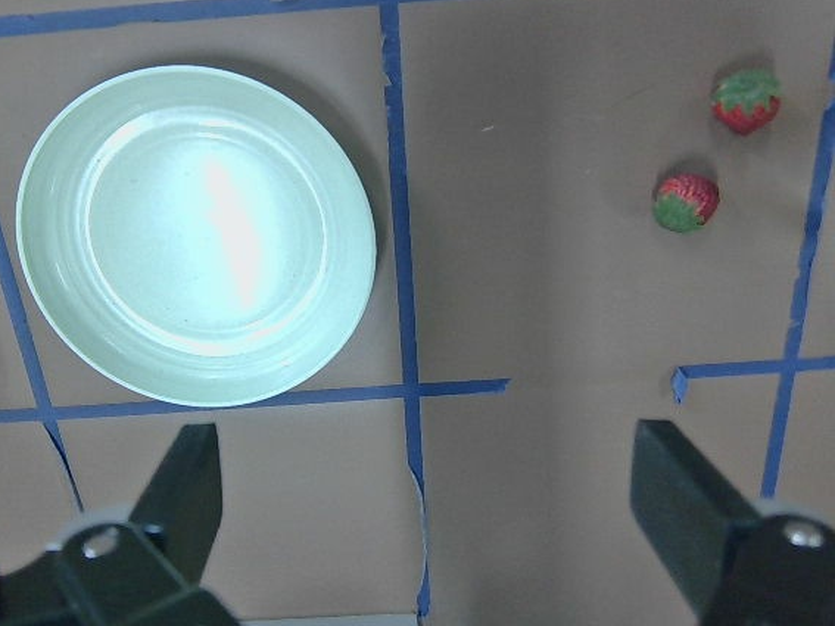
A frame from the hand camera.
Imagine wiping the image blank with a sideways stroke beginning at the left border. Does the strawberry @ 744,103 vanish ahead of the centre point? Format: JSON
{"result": "no"}
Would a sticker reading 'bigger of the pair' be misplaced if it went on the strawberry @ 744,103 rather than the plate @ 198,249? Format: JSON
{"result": "yes"}
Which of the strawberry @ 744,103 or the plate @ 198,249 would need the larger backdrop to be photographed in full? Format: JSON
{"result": "the plate"}
